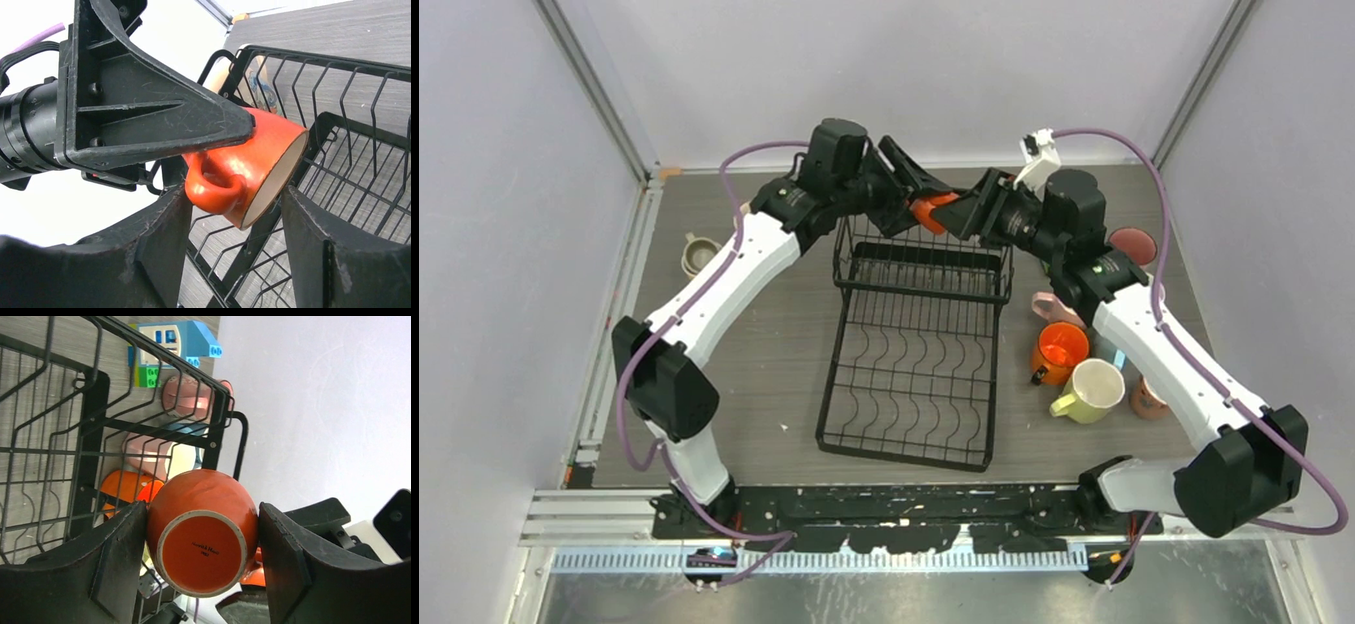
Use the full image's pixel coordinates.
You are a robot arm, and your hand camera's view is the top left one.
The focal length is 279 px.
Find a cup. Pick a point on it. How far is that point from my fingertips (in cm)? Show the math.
Where the fingertips would meet: at (235, 191), depth ≈ 14.9 cm
Cup: at (258, 154), depth ≈ 12.4 cm
Ahead = object depth − fingertip depth = 12.4 − 14.9 = -2.5 cm
Right of the fingertips ≈ 1.1 cm
Down from the fingertips ≈ -1.9 cm
Straight-line distance = √(ahead² + right² + down²) = √((-2.5)² + 1.1² + (-1.9)²) = 3.3 cm
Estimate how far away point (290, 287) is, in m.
0.416
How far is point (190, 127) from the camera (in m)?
0.128
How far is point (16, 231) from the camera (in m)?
0.661
